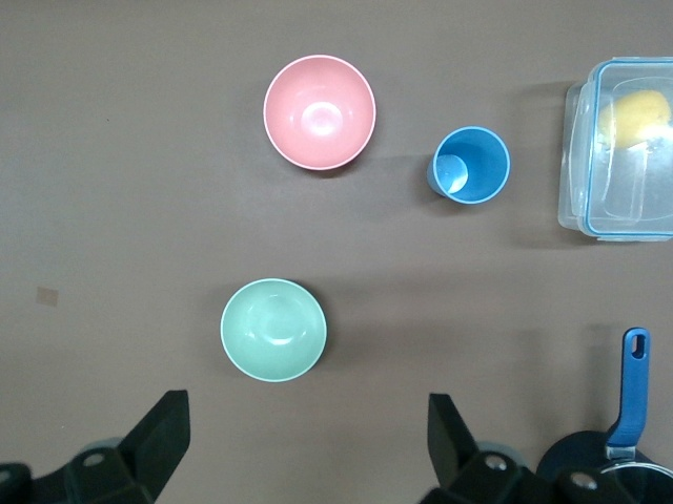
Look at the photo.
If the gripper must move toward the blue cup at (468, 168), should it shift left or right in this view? Right.
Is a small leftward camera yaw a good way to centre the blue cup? No.
